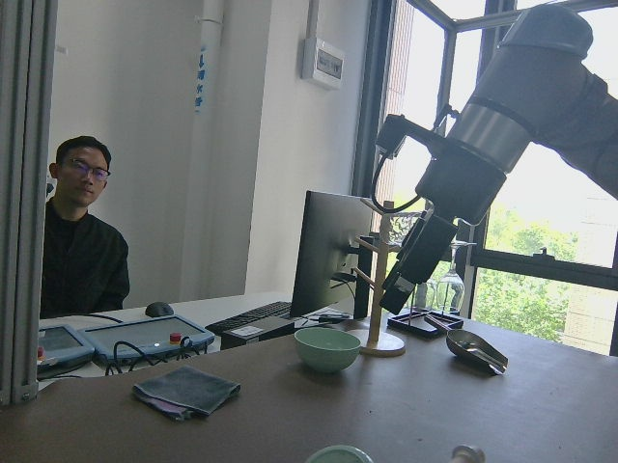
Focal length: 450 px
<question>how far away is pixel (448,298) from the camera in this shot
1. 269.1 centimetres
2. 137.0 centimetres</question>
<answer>2</answer>
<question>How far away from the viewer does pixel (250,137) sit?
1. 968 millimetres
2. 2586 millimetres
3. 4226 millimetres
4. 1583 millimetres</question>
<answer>2</answer>
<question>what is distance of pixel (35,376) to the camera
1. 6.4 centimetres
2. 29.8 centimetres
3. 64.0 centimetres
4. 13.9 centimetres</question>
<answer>3</answer>
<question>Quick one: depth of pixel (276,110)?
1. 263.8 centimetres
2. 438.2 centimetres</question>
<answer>1</answer>
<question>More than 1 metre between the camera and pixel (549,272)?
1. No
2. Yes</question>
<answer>2</answer>
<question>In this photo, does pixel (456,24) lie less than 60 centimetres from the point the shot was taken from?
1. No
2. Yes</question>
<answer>1</answer>
